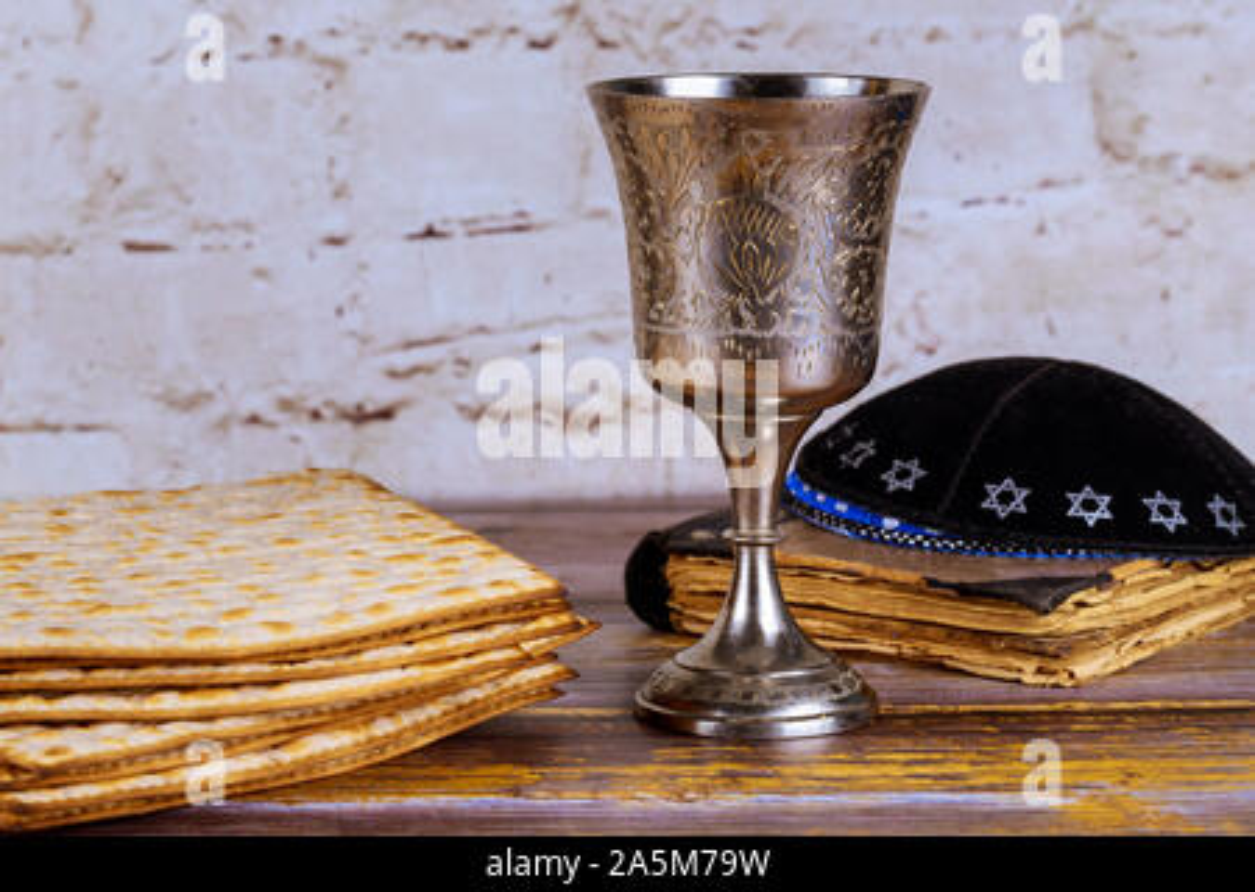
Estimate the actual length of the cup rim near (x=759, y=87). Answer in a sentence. It's 7.5 cm long.
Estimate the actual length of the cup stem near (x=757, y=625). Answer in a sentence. It's 7.2 cm long.
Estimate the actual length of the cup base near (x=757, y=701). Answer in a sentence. It's 5.3 cm long.
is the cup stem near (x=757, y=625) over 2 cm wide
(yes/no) Yes.
